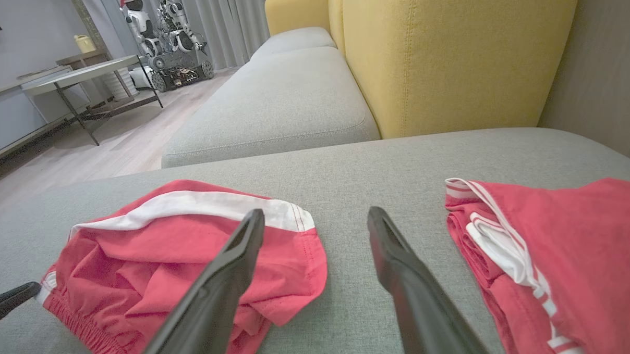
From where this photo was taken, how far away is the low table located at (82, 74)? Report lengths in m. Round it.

1.68 metres.

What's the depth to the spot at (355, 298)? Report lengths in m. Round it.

0.20 metres.

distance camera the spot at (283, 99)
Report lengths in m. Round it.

0.72 metres.

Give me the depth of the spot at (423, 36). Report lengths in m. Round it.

0.45 metres.

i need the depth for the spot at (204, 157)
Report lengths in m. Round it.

0.62 metres.

